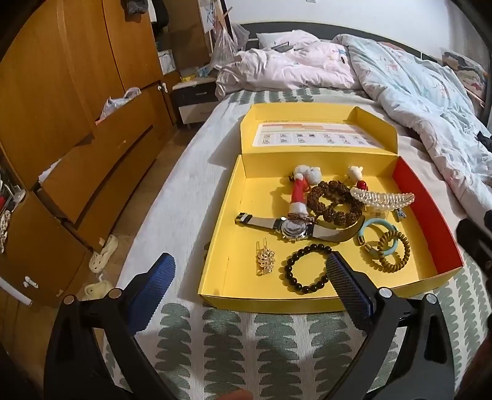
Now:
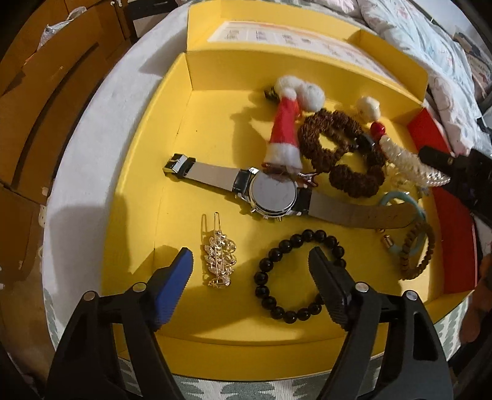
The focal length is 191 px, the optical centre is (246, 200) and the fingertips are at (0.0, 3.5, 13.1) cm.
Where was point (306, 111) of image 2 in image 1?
[311, 184]
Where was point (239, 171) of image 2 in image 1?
[276, 219]
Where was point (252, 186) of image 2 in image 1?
[283, 226]
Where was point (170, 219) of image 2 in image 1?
[239, 244]
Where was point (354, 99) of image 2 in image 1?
[346, 169]
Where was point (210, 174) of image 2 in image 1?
[260, 221]
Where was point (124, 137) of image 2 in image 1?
[208, 203]
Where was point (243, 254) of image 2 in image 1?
[279, 258]
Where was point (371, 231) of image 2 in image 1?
[355, 244]
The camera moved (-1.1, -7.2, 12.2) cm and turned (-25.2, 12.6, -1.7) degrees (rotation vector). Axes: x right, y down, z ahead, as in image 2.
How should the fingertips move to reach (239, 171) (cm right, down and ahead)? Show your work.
In image 1: (276, 219)
Lens distortion: small
With the camera's turn undone = (276, 219) rotated by (25.2, -12.6, 1.7) degrees = (234, 132)
Parallax in y = 132 − 171 = -39 px
Pixels from centre = 132 − 200 = -68 px
Depth = (focal length × move down − pixels from centre × move ahead) ÷ parallax = (191 × (-7.2) − (-68) × 12.2) ÷ (-39) = (-1375.2 − (-829.6)) ÷ (-39) = -545.6 ÷ (-39) = 14.0 cm
Right of the camera = (x − centre x) × depth ÷ focal length = (239 − 246) × 14.0 ÷ 191 = -0.5 cm
Down from the camera = (y − centre y) × depth ÷ focal length = (171 − 200) × 14.0 ÷ 191 = -2.1 cm
From the fingertips = (right, down, depth) − fingertips = (-0.5, -2.1, 14.0) − (0.0, 3.5, 13.1) = (-0.5, -5.6, 0.9) cm
Between the fingers? no
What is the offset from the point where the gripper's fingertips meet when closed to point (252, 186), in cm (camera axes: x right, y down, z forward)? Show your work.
In image 1: (283, 226)
Lens distortion: small
With the camera's turn undone = (283, 226) rotated by (25.2, -12.6, 1.7) degrees = (241, 140)
Parallax in y = 140 − 186 = -46 px
Pixels from centre = 140 − 200 = -60 px
Depth = (focal length × move down − pixels from centre × move ahead) ÷ parallax = (191 × (-7.2) − (-60) × 12.2) ÷ (-46) = (-1375.2 − (-732)) ÷ (-46) = -643.2 ÷ (-46) = 14.0 cm
Right of the camera = (x − centre x) × depth ÷ focal length = (252 − 246) × 14.0 ÷ 191 = 0.4 cm
Down from the camera = (y − centre y) × depth ÷ focal length = (186 − 200) × 14.0 ÷ 191 = -1.0 cm
From the fingertips = (right, down, depth) − fingertips = (0.4, -1.0, 14.0) − (0.0, 3.5, 13.1) = (0.4, -4.5, 0.9) cm
Between the fingers? no
